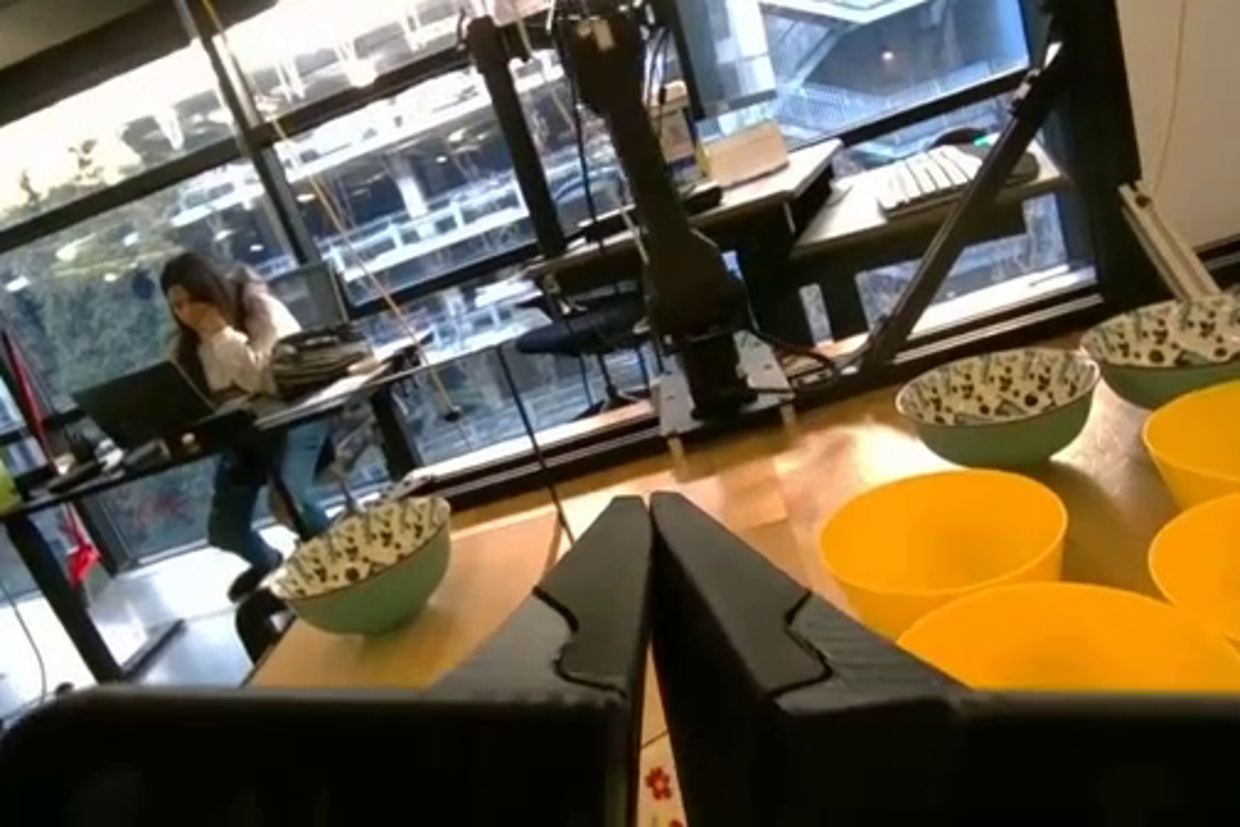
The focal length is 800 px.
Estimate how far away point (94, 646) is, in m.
2.630
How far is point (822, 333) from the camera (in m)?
1.167
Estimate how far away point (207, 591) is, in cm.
307.3
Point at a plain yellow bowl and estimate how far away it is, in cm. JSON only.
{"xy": [941, 535], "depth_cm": 43.1}
